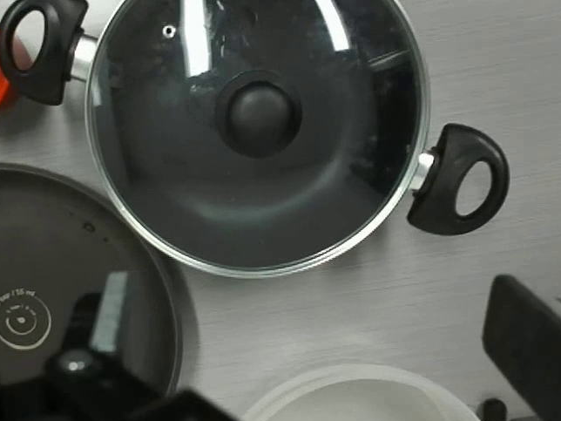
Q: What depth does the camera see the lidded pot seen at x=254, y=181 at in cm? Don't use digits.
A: Forty-nine centimetres
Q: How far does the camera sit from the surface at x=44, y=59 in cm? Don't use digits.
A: Forty-four centimetres
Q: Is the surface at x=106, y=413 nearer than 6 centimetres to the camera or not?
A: Nope
